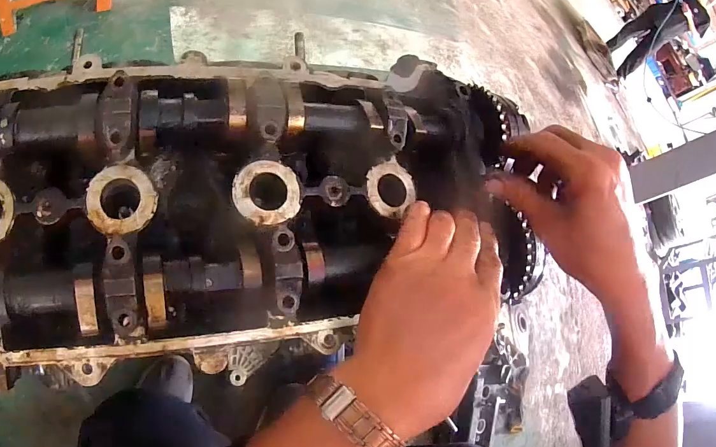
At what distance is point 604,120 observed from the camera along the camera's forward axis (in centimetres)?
208.5

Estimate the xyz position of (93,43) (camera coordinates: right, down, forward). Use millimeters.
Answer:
(-575, -426, 666)

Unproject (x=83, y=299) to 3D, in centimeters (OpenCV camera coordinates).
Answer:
(-13.0, 3.4, 15.1)

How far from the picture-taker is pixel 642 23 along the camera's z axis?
2265 millimetres

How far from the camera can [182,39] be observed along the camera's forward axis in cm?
78.8

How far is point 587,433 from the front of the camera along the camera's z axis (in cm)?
22.4

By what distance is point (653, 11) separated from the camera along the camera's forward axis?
6.794 feet

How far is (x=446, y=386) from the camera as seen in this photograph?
19.3 cm

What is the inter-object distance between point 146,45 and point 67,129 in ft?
2.51

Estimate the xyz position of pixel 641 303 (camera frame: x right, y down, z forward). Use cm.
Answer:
(19.1, 4.7, 20.6)

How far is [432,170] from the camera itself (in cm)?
29.5

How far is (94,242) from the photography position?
187mm

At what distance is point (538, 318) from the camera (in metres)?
1.20
